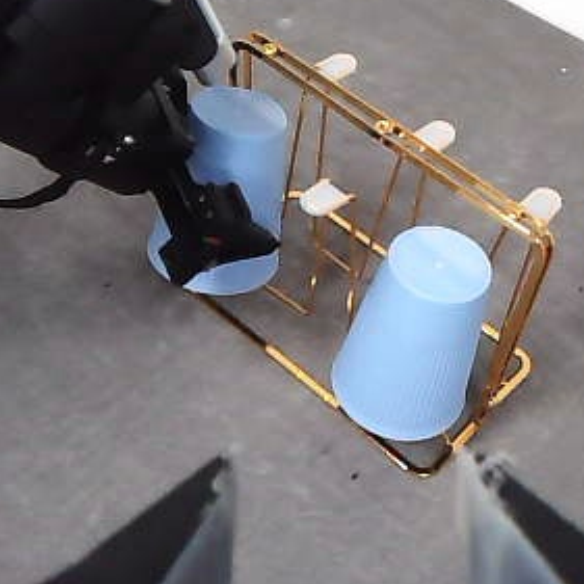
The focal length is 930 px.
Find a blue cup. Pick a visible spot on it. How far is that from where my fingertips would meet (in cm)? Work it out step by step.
Where the fingertips would meet: pixel (364, 479), depth ≈ 13.4 cm
Blue cup: pixel (402, 364), depth ≈ 49.7 cm
Forward = object depth - fingertip depth = 49.7 - 13.4 = 36.3 cm
Right of the fingertips ≈ 1.9 cm
Down from the fingertips ≈ 0.9 cm
Total distance = √(forward² + right² + down²) = √(36.3² + 1.9² + 0.9²) = 36.4 cm
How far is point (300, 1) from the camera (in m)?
0.860
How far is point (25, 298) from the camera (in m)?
0.610
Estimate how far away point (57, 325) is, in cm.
59.9
